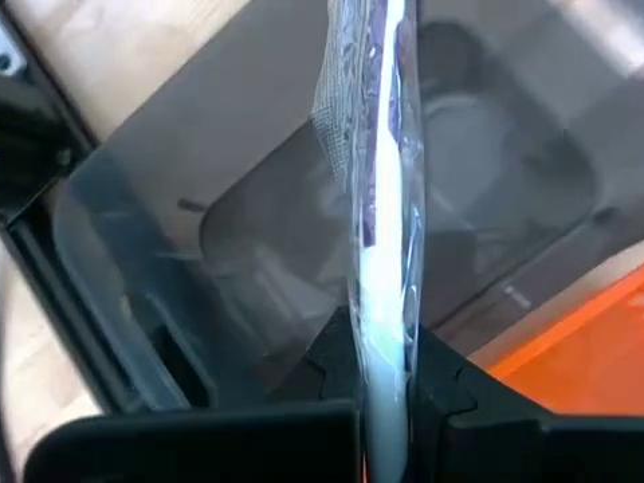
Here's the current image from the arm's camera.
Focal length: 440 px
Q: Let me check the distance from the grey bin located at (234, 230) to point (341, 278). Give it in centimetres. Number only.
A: 6.5
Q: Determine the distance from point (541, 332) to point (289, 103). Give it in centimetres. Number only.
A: 16.7
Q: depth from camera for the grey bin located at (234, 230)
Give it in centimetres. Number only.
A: 23.6
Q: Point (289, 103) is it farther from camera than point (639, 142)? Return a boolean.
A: true
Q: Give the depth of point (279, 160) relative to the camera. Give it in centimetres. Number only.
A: 23.1
